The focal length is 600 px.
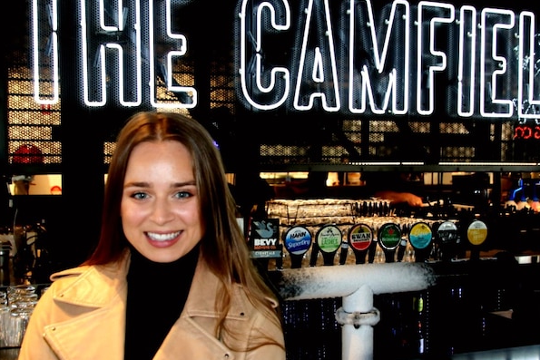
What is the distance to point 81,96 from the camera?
3.45 meters

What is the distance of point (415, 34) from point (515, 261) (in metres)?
2.07

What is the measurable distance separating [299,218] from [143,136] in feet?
8.88

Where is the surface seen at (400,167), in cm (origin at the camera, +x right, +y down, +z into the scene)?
(91, -9, 414)

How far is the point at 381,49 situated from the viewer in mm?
3969

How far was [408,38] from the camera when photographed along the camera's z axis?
4033 millimetres

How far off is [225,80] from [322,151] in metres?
0.80

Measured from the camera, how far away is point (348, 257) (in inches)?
131

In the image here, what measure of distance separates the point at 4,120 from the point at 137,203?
229 centimetres

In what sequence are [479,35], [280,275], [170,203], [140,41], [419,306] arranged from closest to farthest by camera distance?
[170,203] → [280,275] → [419,306] → [140,41] → [479,35]

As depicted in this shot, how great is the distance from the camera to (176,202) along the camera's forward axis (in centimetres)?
144

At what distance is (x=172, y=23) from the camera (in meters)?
3.65

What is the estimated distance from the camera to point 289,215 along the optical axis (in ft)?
13.4

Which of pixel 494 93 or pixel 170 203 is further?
pixel 494 93

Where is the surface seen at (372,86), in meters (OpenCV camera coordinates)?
(0.70, -0.63, 4.03)

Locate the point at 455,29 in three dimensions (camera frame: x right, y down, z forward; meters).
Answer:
(1.29, -1.05, 4.14)

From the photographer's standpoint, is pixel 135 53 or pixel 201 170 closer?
pixel 201 170

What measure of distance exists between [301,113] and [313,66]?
1.02 ft

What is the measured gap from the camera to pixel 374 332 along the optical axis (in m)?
2.53

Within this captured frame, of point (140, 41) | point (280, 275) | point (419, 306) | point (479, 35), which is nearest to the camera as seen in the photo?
point (280, 275)

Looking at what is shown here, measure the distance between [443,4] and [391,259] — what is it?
79.3 inches

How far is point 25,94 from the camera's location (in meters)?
3.42
